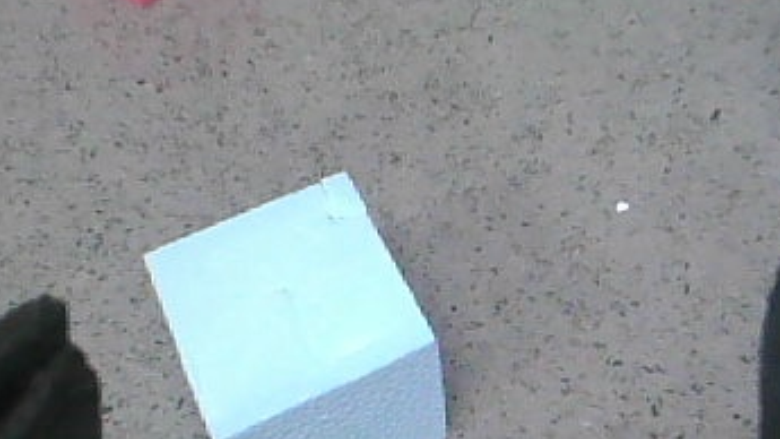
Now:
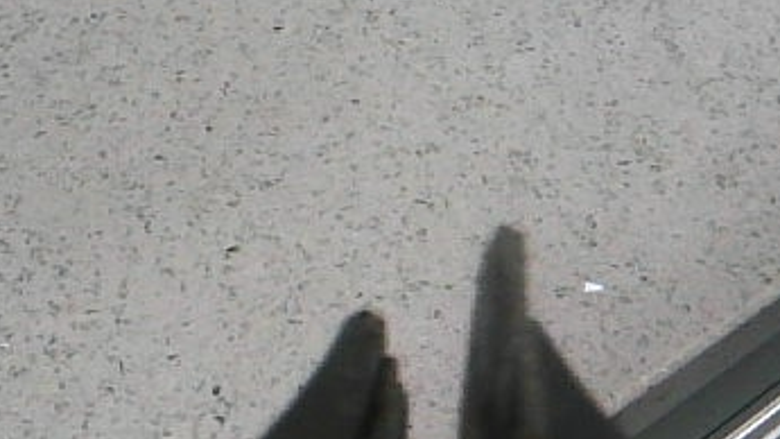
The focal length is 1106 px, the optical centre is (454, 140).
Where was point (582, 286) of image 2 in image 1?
out of view
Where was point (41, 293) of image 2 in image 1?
out of view
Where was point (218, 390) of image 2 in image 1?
out of view
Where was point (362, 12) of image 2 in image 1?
[644, 434]
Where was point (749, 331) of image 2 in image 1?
out of view
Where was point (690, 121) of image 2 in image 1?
out of view
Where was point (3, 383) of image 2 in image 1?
out of view
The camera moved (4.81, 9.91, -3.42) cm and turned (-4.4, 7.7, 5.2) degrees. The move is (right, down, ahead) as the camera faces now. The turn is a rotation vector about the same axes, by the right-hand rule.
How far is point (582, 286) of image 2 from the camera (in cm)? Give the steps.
Match in image 1: out of view, so can't triangulate
Depth ≈ 30.9 cm
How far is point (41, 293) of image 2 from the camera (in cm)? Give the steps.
Match in image 1: out of view, so can't triangulate
Depth ≈ 30.9 cm
